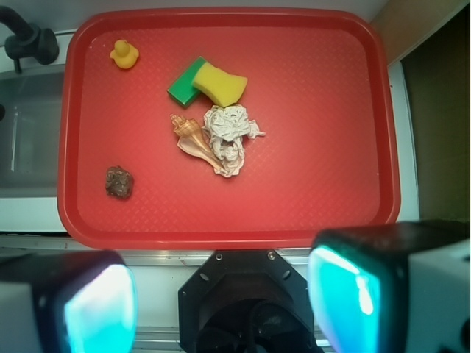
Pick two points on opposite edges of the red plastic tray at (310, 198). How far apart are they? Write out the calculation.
Physical size: about 40.5 cm
Edge pixels: (60, 132), (394, 124)
Size in pixels = sqrt((394 - 60)^2 + (132 - 124)^2) = 334 px
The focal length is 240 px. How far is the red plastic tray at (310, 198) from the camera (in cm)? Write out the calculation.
Depth = focal length * physical size / size in pixels = 240 * 40.5 / 334 = 29.1 cm
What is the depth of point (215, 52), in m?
0.306
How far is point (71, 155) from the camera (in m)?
0.286
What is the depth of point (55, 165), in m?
0.295
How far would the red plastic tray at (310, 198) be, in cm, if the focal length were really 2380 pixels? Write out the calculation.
Depth = focal length * physical size / size in pixels = 2380 * 40.5 / 334 = 288.6 cm
